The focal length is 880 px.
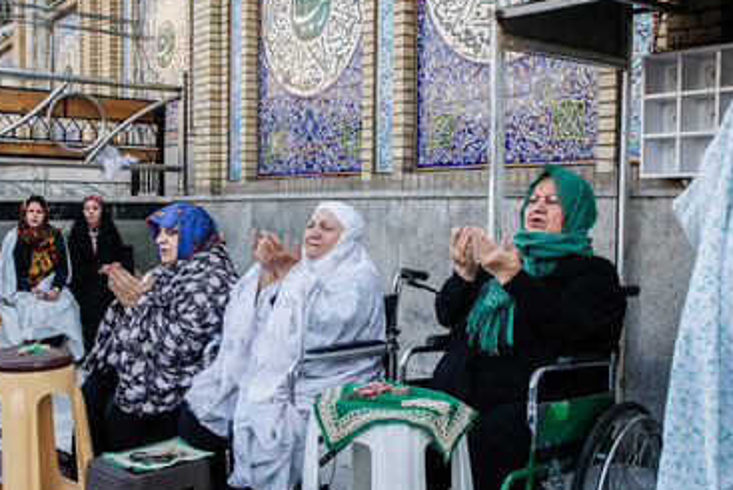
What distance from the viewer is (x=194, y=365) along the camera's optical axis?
3.46 meters

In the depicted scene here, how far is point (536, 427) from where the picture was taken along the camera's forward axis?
2598 mm

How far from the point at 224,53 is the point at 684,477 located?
22.6 ft

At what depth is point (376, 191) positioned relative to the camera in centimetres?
648

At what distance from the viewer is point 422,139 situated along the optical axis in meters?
6.27

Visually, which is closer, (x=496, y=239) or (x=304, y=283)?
(x=304, y=283)

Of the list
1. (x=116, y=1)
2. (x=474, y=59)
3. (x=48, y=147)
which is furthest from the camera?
(x=116, y=1)

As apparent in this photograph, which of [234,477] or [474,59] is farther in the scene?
[474,59]

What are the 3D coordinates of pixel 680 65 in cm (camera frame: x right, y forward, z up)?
(147, 423, 84)

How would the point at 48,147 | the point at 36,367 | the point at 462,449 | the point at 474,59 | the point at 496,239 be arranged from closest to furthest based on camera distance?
1. the point at 462,449
2. the point at 36,367
3. the point at 496,239
4. the point at 474,59
5. the point at 48,147

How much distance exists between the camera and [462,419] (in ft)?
8.43

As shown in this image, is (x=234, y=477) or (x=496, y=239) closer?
(x=234, y=477)

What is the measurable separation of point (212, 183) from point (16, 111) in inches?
71.9

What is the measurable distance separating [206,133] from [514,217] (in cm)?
395

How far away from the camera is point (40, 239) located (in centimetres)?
676

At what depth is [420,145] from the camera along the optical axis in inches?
248

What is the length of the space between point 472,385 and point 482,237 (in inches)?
20.8

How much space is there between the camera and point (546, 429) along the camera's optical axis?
106 inches

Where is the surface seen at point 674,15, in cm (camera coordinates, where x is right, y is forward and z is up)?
(148, 433, 110)

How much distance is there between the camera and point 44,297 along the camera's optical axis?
6611 mm

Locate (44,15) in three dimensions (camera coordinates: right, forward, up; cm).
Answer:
(-497, 1373, 354)

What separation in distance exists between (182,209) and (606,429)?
1886 mm

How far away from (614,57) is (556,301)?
2024mm
